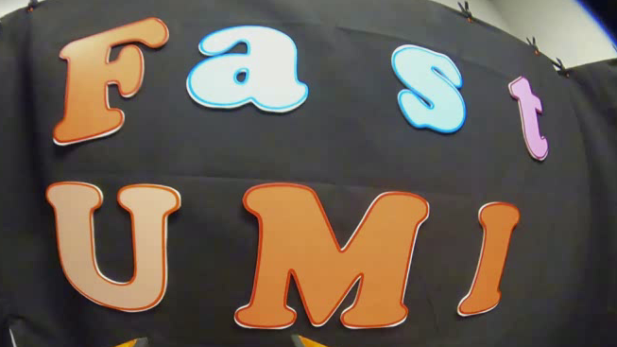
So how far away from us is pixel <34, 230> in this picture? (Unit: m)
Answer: roughly 0.490 meters
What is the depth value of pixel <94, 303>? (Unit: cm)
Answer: roughly 48.2 centimeters
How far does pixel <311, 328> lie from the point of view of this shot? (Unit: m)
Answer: roughly 0.534 meters
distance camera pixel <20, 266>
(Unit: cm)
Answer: roughly 45.5 centimeters
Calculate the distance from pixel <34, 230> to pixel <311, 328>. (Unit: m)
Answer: roughly 0.705 meters
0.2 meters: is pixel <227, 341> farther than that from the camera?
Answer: yes
